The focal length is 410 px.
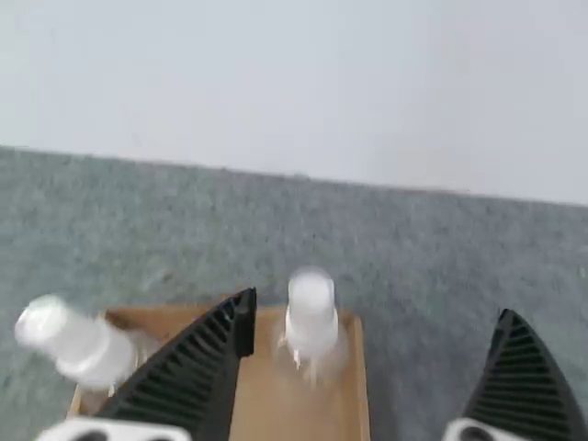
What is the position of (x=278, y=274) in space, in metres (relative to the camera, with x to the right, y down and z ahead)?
(-0.019, 0.043, 0.333)

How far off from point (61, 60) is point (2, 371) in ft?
0.737

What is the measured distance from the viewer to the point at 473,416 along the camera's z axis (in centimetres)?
7.9

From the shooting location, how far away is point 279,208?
37.2 cm

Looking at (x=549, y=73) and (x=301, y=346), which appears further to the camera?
(x=549, y=73)

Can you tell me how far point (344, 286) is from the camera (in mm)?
327

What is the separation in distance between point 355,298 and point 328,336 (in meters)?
0.118

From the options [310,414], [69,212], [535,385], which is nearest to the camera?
[535,385]

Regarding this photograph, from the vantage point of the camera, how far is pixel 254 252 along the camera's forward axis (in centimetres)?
34.4

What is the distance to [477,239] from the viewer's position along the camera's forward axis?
1.161 feet

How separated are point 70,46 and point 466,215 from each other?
34.1 cm

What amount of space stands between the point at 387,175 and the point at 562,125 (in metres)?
0.137

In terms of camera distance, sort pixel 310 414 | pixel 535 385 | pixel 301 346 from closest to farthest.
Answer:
pixel 535 385
pixel 301 346
pixel 310 414

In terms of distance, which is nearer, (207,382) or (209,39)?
(207,382)

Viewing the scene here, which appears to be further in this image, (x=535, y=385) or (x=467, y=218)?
(x=467, y=218)

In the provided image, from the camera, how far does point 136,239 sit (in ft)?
1.136

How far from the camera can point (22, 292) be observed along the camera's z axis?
314 millimetres

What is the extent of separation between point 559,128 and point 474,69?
8.8cm

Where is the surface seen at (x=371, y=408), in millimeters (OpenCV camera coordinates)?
(45, 124, 275)

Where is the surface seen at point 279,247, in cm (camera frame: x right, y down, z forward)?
(-1.9, 2.2, 34.7)

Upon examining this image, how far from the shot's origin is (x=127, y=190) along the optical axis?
0.375 meters

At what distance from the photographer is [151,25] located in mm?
277

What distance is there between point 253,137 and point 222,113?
1.29 inches
